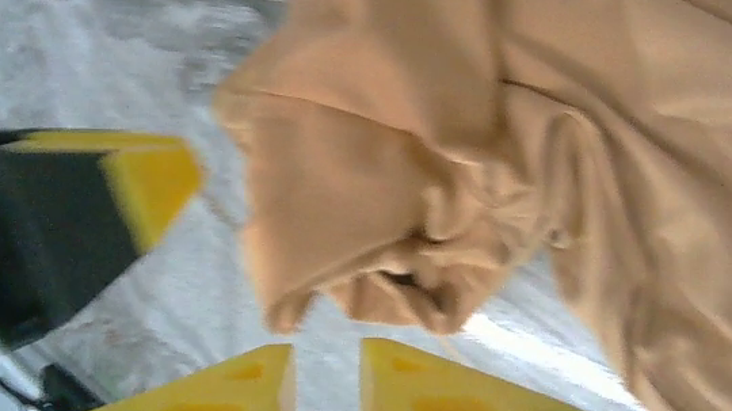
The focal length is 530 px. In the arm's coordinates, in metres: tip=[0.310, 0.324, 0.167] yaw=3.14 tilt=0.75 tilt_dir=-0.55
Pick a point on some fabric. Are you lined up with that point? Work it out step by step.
Fabric: pixel (511, 73)
Spot straight below the gripper: (536, 240)
Error right in the image ~ -0.007 m
Error up in the image ~ 0.059 m
Image right, in the arm's axes = (cos(yaw), sin(yaw)) = (cos(3.14), sin(3.14)) = (-1.000, 0.002)
Image up, in the arm's axes = (-sin(yaw), cos(yaw)) = (-0.002, -1.000)
Move = error right * image right + error up * image up = -0.007 * (-1.000, 0.002) + 0.059 * (-0.002, -1.000) = (0.007, -0.059) m
New position = tip + move = (0.310, 0.324) + (0.007, -0.059) = (0.317, 0.265) m
Distance to move = sqrt(0.007**2 + (-0.059)**2) = 0.059 m
Lined up (within 0.02 m)? 0.059 >= 0.02, so no
